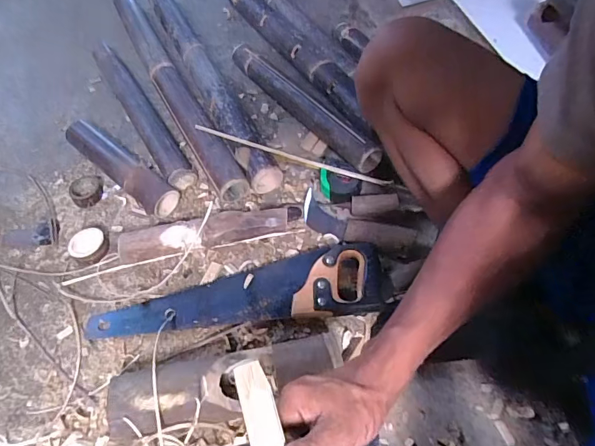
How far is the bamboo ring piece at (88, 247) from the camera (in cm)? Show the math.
Edges: (67, 245), (109, 245)
True span ≈ 7.4 cm
Span in the image = 109 − 67 = 42 px
Focal length ≈ 410 px
Depth = focal length × true span / span in the image = 410 × 7.4 / 42 = 72.2 cm
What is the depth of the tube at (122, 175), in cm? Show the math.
Edges: (72, 122), (173, 212)
True span ≈ 26.8 cm
Span in the image = √((173 − 72)² + (212 − 122)²) = 135 px
Depth = focal length × true span / span in the image = 410 × 26.8 / 135 = 81.4 cm
